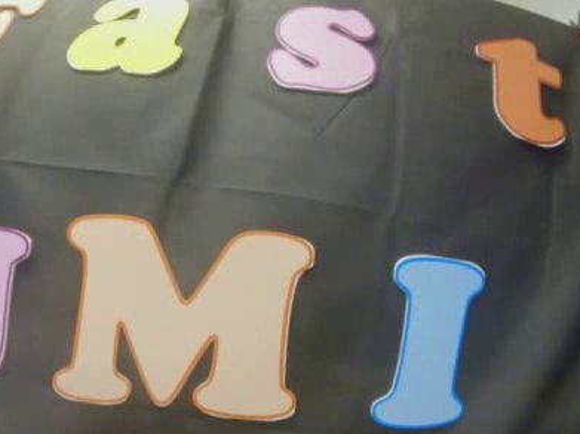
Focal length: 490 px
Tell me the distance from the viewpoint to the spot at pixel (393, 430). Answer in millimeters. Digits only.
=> 691
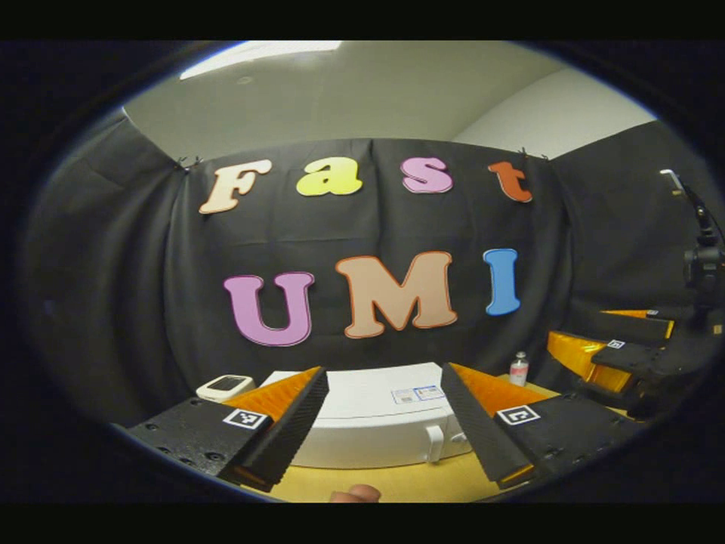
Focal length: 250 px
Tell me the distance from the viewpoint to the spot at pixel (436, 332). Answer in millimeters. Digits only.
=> 646
